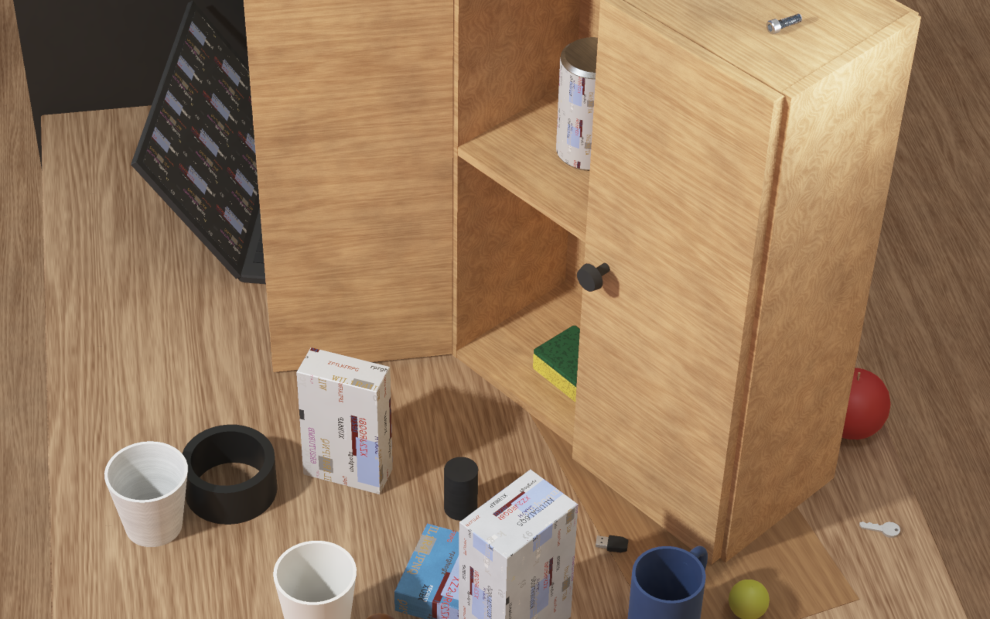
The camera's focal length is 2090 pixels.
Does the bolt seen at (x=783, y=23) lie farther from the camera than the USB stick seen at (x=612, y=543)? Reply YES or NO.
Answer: NO
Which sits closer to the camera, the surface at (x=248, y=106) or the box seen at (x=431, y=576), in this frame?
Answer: the box seen at (x=431, y=576)
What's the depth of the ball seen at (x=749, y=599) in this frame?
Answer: about 6.7 ft
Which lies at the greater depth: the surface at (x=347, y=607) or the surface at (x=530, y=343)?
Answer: the surface at (x=530, y=343)
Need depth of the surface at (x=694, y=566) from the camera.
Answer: about 6.6 ft
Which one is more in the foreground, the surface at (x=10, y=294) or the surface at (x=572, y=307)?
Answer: the surface at (x=572, y=307)
